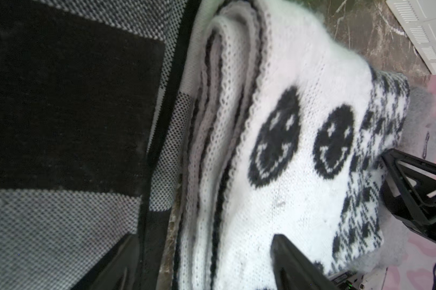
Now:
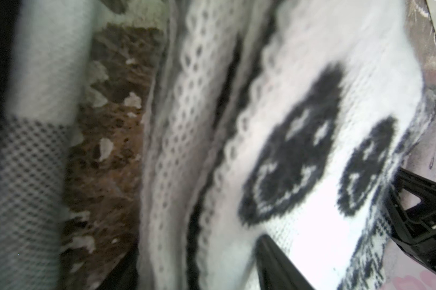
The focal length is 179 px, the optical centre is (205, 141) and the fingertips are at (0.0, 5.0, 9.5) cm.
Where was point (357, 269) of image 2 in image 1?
[353, 228]
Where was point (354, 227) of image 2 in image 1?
[336, 188]
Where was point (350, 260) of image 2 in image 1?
[340, 216]
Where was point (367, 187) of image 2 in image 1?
[340, 157]
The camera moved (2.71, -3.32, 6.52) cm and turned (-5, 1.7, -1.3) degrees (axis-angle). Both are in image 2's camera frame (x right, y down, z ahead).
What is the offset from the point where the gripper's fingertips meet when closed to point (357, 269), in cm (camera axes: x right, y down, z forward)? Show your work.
Match in image 1: (353, 228)
Lens distortion: small
Corrected for the turn = (353, 228) rotated by (5, -1.7, 1.3) degrees = (337, 211)
Shift in y = 211 - 269 = -58 px
Pixels from centre = 211 - 141 = 70 px
Depth = (focal length · move down - pixels from centre · move ahead) / shift = (179 · (-3.32) - 70 · 6.52) / (-58) = (-594.28 - 456.4) / (-58) = -1050.68 / (-58) = 18.1 cm
Right of the camera ≈ 15.5 cm
Down from the camera ≈ 12.1 cm
Offset = (right, down, depth) - fingertips = (15.5, 12.1, 18.1) - (0.0, 5.0, 9.5) = (15.5, 7.1, 8.6) cm
Between the fingers? no
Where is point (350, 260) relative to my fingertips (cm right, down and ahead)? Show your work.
Match in image 1: (340, 216)
Lens distortion: small
Corrected for the turn = (340, 216) rotated by (5, -1.7, 1.3) degrees = (326, 200)
Shift in y = 200 - 260 = -60 px
Pixels from centre = 200 - 141 = 59 px
Depth = (focal length · move down - pixels from centre · move ahead) / shift = (179 · (-3.32) - 59 · 6.52) / (-60) = (-594.28 - 384.68) / (-60) = -978.96 / (-60) = 16.3 cm
Right of the camera ≈ 13.3 cm
Down from the camera ≈ 10.2 cm
Offset = (right, down, depth) - fingertips = (13.3, 10.2, 16.3) - (0.0, 5.0, 9.5) = (13.3, 5.2, 6.8) cm
Between the fingers? no
